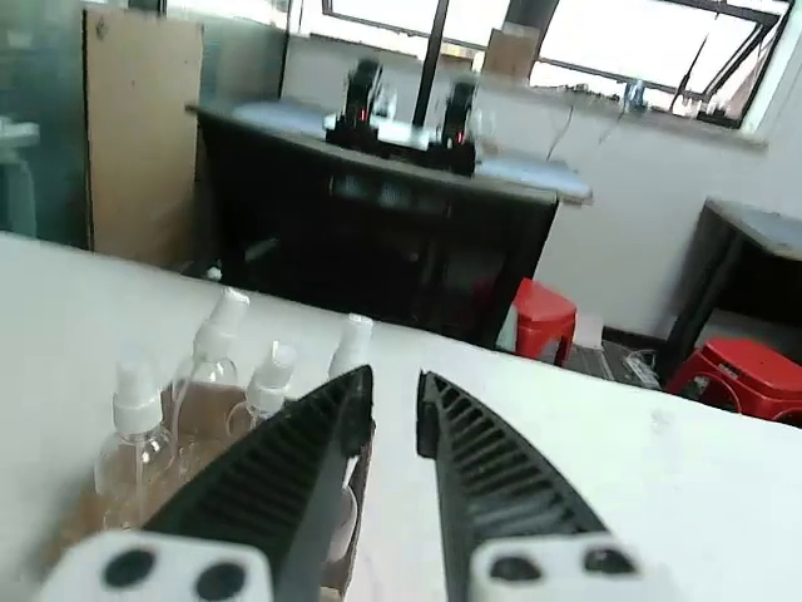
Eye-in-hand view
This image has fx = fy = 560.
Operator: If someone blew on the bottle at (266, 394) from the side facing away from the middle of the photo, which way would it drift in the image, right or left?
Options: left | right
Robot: right
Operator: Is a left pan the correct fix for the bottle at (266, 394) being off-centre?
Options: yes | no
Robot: yes
